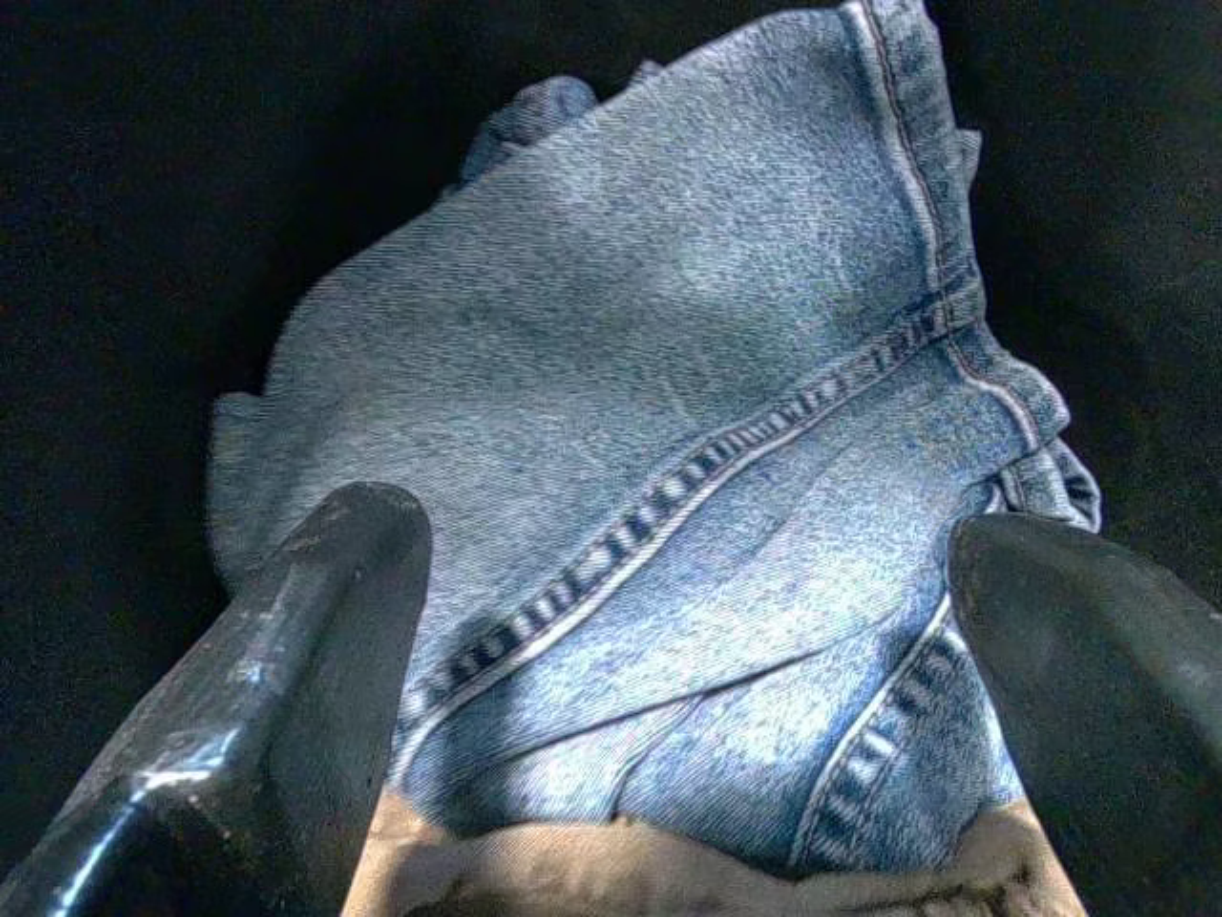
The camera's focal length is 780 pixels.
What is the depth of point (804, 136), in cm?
15.4
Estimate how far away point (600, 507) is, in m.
0.149
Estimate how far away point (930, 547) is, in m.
0.144
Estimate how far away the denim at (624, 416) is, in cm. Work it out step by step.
Actual span ≈ 14.6 cm
Edges: (513, 144), (812, 872)
Span in pixels = √((812 − 513)² + (872 − 144)²) = 787 px
Depth = focal length × actual span ÷ span in pixels = 780 × 14.6 ÷ 787 = 14.5 cm
